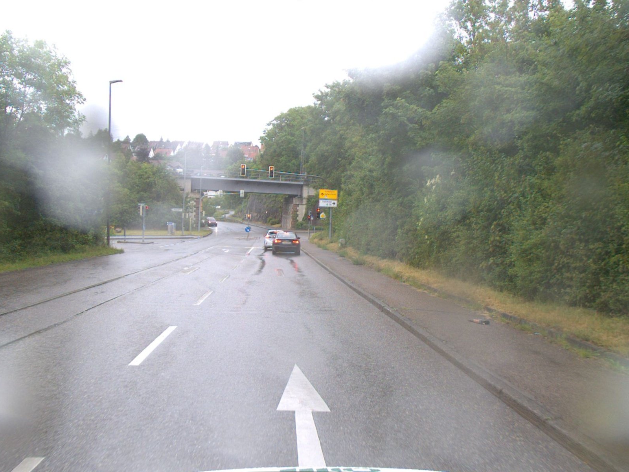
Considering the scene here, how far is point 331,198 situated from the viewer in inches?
2188

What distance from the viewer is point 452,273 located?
1974 cm

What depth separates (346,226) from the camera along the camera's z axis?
46549mm

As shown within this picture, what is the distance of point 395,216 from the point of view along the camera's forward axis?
29166 mm

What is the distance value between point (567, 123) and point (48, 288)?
42.8 ft

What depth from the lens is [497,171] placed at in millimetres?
16981

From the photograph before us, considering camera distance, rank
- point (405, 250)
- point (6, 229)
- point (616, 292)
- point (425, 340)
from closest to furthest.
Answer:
point (425, 340) < point (616, 292) < point (6, 229) < point (405, 250)

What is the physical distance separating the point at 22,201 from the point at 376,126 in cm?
1582

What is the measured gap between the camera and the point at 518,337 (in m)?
9.98

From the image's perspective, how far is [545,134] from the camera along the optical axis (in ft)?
52.1

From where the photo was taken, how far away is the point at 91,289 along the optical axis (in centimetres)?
1581

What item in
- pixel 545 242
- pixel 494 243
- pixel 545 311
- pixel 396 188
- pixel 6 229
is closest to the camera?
pixel 545 311

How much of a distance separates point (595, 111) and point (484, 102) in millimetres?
6655

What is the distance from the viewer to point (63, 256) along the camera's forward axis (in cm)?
3082

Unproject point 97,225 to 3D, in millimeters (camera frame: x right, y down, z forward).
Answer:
(-12934, -572, 37476)

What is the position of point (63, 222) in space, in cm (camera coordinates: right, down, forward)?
(-1219, -64, 3046)

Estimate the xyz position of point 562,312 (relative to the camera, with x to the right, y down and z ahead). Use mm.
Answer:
(4398, 1301, 11380)

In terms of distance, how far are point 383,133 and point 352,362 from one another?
2040 cm

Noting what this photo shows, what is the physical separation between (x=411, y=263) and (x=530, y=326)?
14.5 metres

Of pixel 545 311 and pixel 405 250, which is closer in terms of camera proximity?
pixel 545 311

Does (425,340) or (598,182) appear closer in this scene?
(425,340)

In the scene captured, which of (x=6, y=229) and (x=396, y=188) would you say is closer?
(x=6, y=229)

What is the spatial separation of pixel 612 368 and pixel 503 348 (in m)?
1.33
